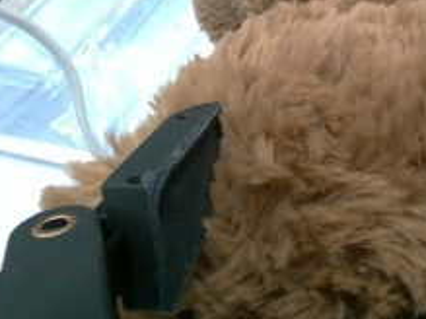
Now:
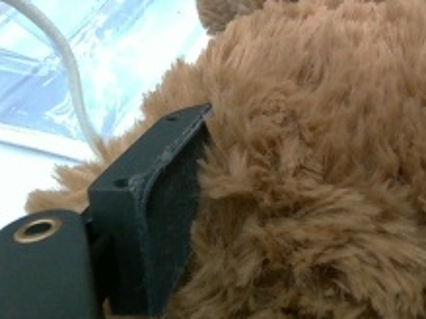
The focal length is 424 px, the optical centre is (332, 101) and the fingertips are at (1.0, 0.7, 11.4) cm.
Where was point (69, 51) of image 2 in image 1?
[71, 66]
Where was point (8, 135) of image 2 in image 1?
[15, 146]
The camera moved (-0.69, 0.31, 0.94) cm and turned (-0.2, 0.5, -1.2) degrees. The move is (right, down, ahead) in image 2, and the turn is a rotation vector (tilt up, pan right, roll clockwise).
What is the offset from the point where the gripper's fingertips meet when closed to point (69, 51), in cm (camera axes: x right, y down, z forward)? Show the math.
Same point in image 1: (71, 66)
Lens distortion: small
Without the rotation = (71, 66) rotated by (0.2, -0.5, 1.2) degrees = (67, 59)
Disparity in y = 59 - 51 = 8 px, too small to triangulate
Depth: about 20.8 cm
Right of the camera: about -13.1 cm
Down from the camera: about -2.5 cm
From the fingertips = (right, down, depth) - fingertips = (-13.1, -2.5, 20.8) - (1.0, 0.7, 11.4) = (-14.1, -3.2, 9.4) cm
Would closing now pinch that exact spot? no
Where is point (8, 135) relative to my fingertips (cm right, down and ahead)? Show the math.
Same point in image 1: (15, 146)
Lens distortion: small
Without the rotation = (15, 146) rotated by (0.2, -0.5, 1.2) degrees = (8, 138)
Disparity in y = 138 - 135 = 3 px, too small to triangulate
Depth: about 27.0 cm
Right of the camera: about -20.9 cm
Down from the camera: about 2.2 cm
From the fingertips = (right, down, depth) - fingertips = (-20.9, 2.2, 27.0) - (1.0, 0.7, 11.4) = (-21.9, 1.5, 15.6) cm
Would closing now pinch that exact spot? no
